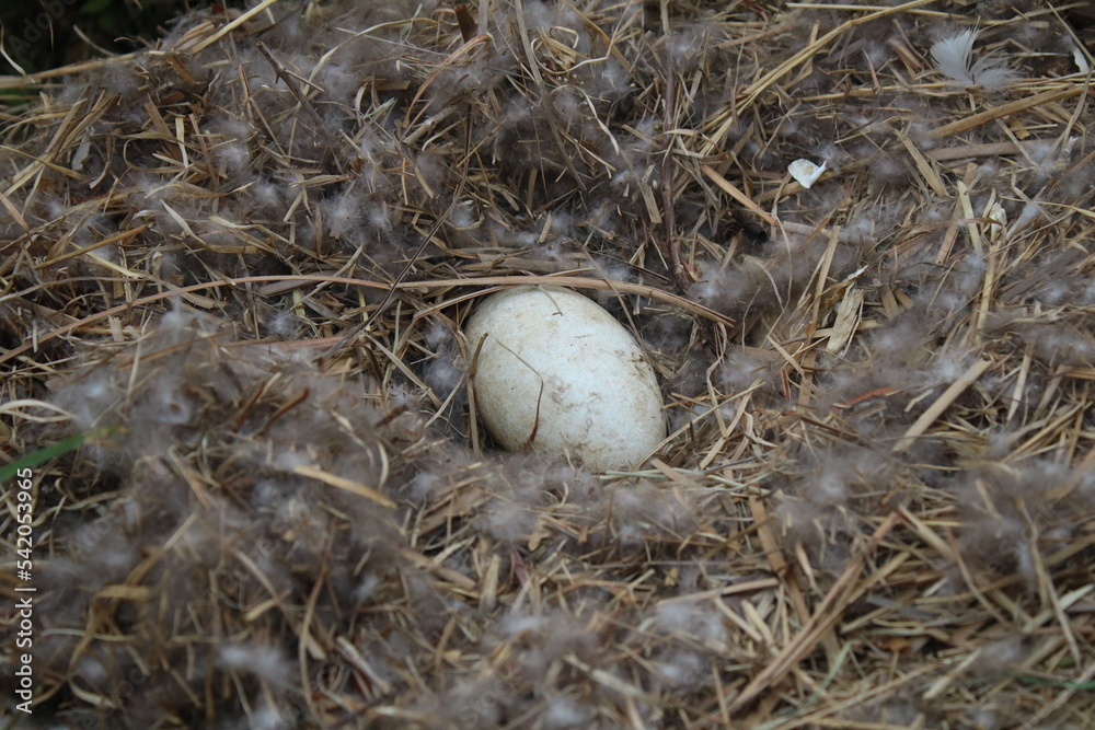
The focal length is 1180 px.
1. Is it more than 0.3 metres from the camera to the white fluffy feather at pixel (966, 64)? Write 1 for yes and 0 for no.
1
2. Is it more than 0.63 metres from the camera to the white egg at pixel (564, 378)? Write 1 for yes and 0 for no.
0
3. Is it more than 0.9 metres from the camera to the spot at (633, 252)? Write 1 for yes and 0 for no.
0
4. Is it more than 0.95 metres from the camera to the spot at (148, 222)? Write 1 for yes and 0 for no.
0
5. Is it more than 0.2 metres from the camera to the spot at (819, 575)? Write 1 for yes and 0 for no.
1
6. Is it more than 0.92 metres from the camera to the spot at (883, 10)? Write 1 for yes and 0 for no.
0
